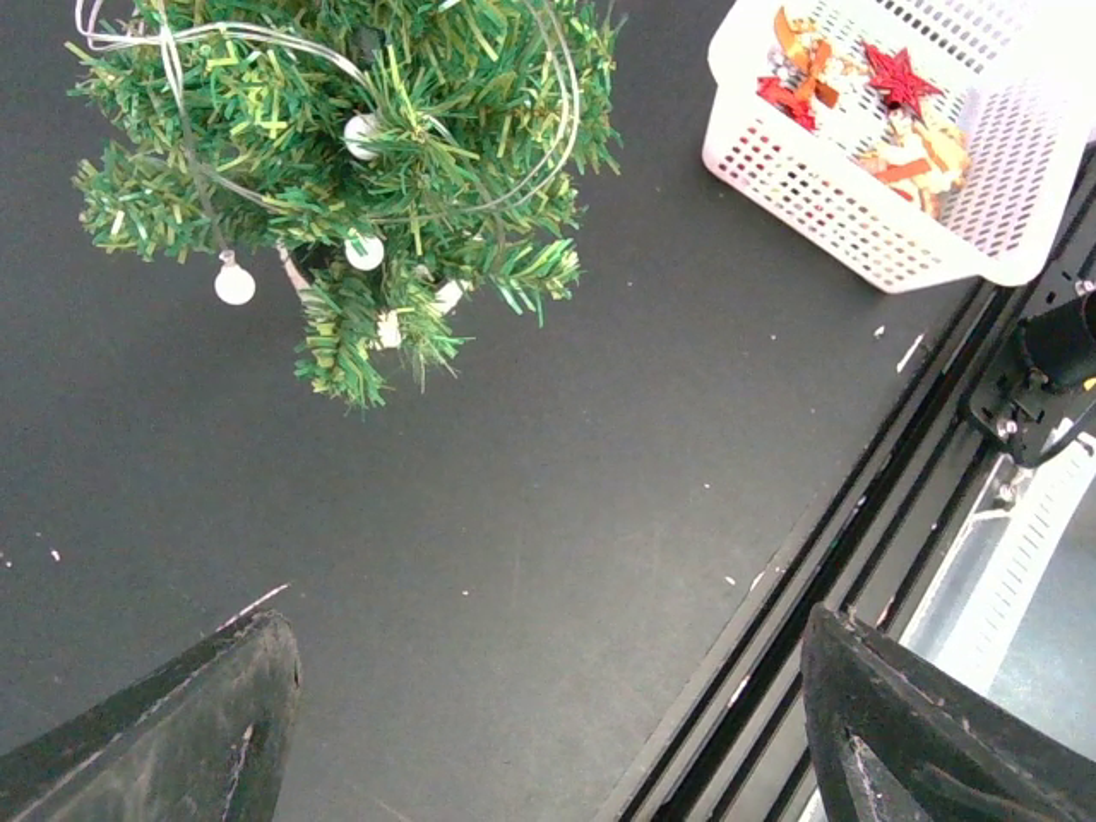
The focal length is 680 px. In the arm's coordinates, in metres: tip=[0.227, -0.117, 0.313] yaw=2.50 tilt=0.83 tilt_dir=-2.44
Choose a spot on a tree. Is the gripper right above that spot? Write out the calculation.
Tree: pixel (470, 98)
Spot straight below the gripper: (428, 658)
Error right in the image: about -0.012 m (measured parallel to the ground, though from here the point appears right of the landing spot)
Error up in the image: about 0.177 m
Image right, in the arm's axes = (cos(yaw), sin(yaw)) = (cos(2.50), sin(2.50)) = (-0.801, 0.598)
Image up, in the arm's axes = (-sin(yaw), cos(yaw)) = (-0.598, -0.801)
Move = error right * image right + error up * image up = -0.012 * (-0.801, 0.598) + 0.177 * (-0.598, -0.801) = (-0.096, -0.149) m
Goal = tip + move = (0.227, -0.117) + (-0.096, -0.149) = (0.131, -0.266) m
Distance to move = sqrt((-0.096)^2 + (-0.149)^2) = 0.177 m
Lined up (within 0.02 m)? 0.177 >= 0.02, so no
